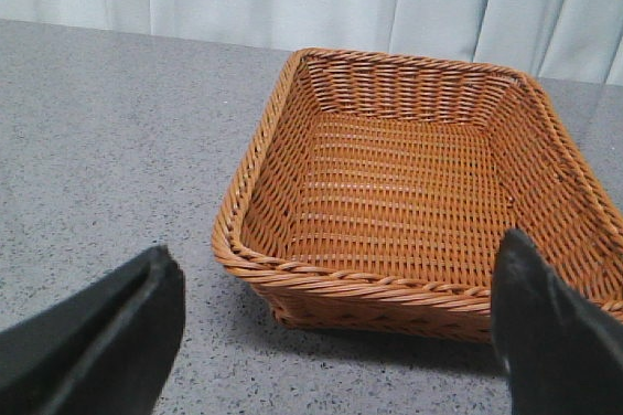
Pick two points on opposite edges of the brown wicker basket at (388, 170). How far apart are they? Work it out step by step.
Physical size ≈ 24.2 cm
Edges: (232, 182), (618, 211)
Apparent size = √((618 - 232)² + (211 - 182)²) = 387 px
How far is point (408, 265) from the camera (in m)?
0.364
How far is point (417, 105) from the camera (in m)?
0.552
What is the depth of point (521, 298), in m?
0.099
